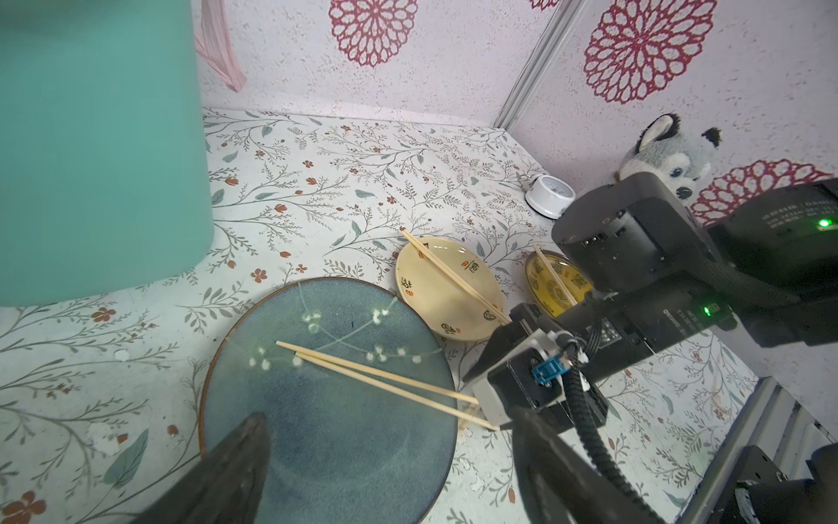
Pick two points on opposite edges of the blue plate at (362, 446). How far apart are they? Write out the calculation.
Physical size ≈ 16.8 cm
Opposite edges: (201, 401), (412, 401)
Apparent size = 412 - 201 = 211 px
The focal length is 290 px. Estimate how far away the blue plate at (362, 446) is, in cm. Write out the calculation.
Distance from the camera = focal length · physical size / apparent size = 290 · 16.8 / 211 = 23.1 cm
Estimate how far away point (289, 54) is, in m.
0.503
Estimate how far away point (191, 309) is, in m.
0.276
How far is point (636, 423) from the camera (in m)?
0.359
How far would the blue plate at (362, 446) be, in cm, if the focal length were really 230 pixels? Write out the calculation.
Distance from the camera = focal length · physical size / apparent size = 230 · 16.8 / 211 = 18.3 cm
